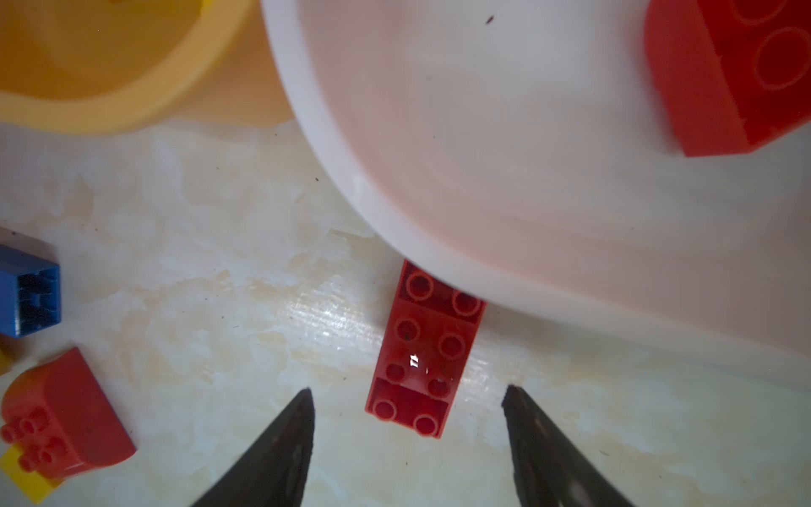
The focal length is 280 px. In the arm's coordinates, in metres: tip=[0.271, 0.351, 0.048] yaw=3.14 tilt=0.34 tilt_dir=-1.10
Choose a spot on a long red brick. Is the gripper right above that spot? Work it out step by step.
Long red brick: pixel (423, 351)
Spot straight below the gripper: (411, 381)
Offset right in the picture: about 0.004 m
Offset up in the picture: about 0.012 m
Picture right, in the arm's axes = (cos(yaw), sin(yaw)) = (cos(3.14), sin(3.14)) = (-1.000, 0.002)
Picture up, in the arm's axes = (-sin(yaw), cos(yaw)) = (-0.002, -1.000)
Move = offset right * picture right + offset up * picture up = 0.004 * (-1.000, 0.002) + 0.012 * (-0.002, -1.000) = (-0.004, -0.012) m
Goal = tip + move = (0.271, 0.351) + (-0.004, -0.012) = (0.267, 0.339) m
Length of the move = sqrt((-0.004)^2 + (-0.012)^2) = 0.013 m
Lined up (within 0.02 m)? 0.013 < 0.02, so yes
